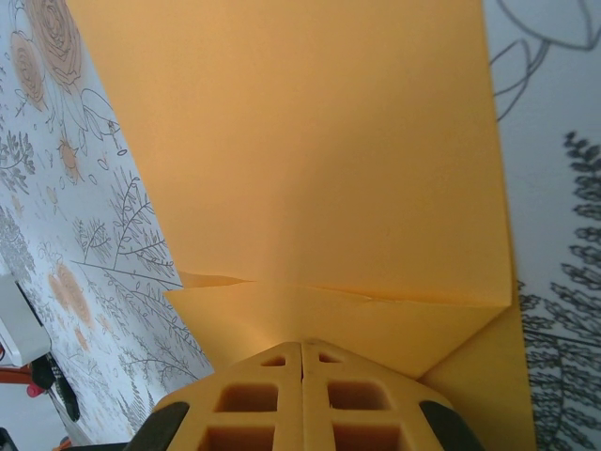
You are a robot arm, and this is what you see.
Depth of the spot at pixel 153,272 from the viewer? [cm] 13.9
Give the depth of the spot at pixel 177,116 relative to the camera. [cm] 9.3
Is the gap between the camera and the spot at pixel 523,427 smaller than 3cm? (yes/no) no
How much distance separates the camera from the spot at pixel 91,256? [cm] 18.2
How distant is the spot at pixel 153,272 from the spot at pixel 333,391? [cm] 9.2
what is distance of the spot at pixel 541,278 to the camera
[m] 0.051
